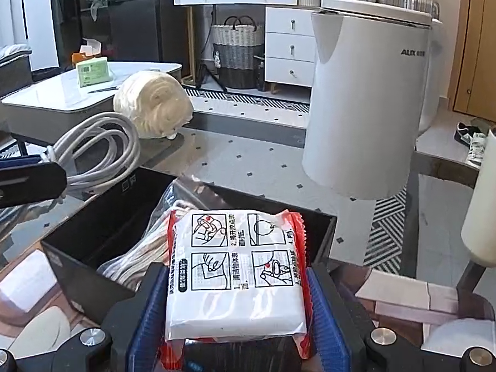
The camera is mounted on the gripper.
Carrying the black cardboard box at (108, 226) to the white medicine packet at (234, 271) means a horizontal move to the right in the frame.
Pushing the black cardboard box at (108, 226) to the white medicine packet at (234, 271) moves it, in depth from the camera, closer
